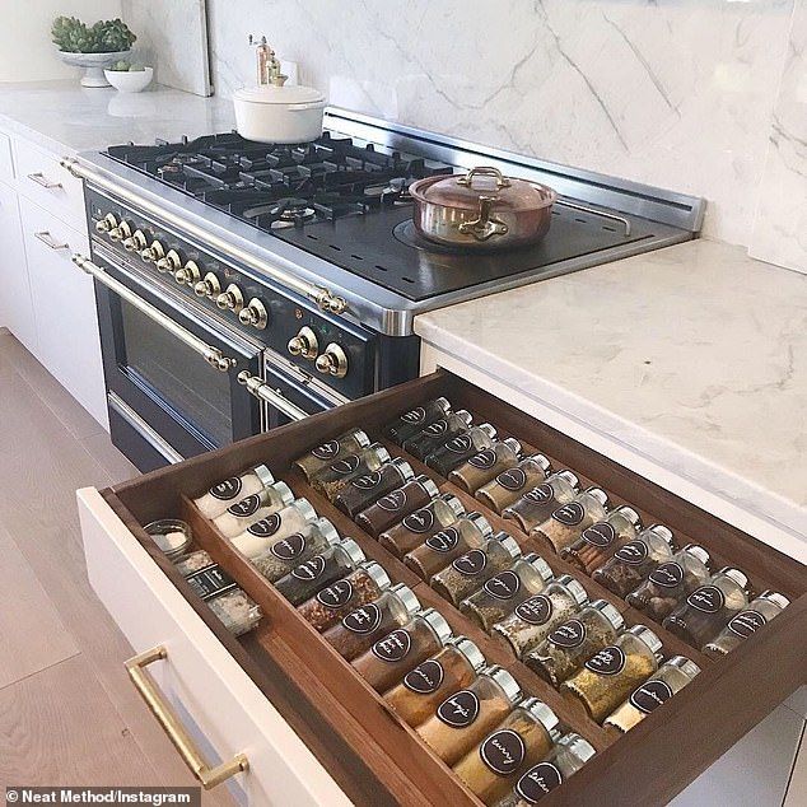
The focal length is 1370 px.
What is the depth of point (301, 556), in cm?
213.1
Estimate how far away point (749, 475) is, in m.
2.068
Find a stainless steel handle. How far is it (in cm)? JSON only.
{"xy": [218, 243], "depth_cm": 288.2}
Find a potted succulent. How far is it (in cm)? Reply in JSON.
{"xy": [92, 46], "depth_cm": 449.4}
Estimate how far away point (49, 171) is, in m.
3.764
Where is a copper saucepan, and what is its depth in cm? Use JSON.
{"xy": [481, 209], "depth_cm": 266.7}
